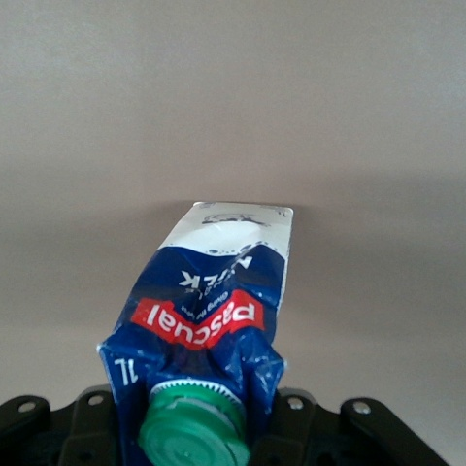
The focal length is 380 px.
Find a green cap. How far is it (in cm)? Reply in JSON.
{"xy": [193, 427], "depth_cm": 9.6}
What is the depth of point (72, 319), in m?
0.360
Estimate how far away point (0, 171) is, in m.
0.317
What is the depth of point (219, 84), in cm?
28.6
